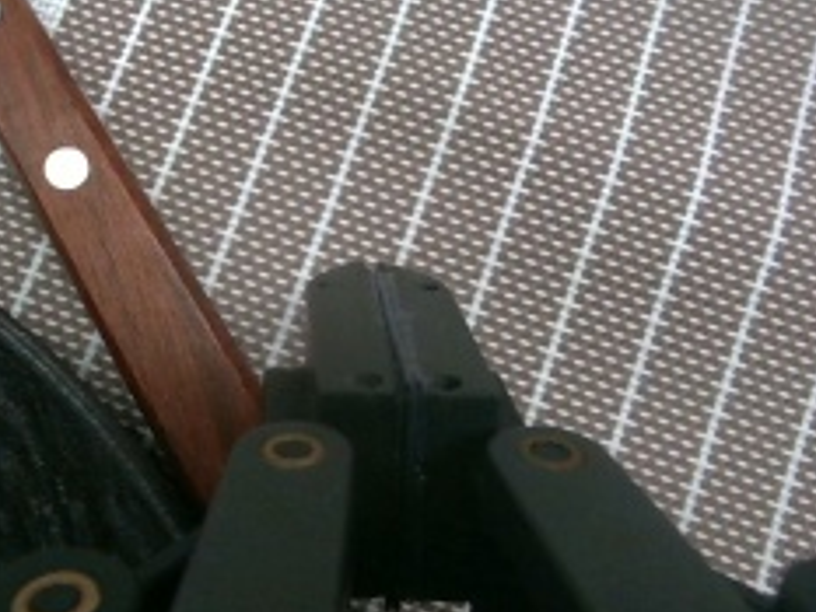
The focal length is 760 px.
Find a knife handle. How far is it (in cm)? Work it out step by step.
Position in the image: (180, 361)
Edges: (56, 247), (143, 195)
Span in the image = √((143 - 56)² + (247 - 195)²) = 101 px
Actual span ≈ 1.4 cm
Distance from the camera = focal length · actual span / span in the image = 760 · 1.4 / 101 = 10.5 cm
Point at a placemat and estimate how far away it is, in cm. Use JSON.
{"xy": [632, 92], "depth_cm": 12.0}
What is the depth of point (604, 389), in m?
0.113
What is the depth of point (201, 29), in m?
0.121
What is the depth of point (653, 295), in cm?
11.5
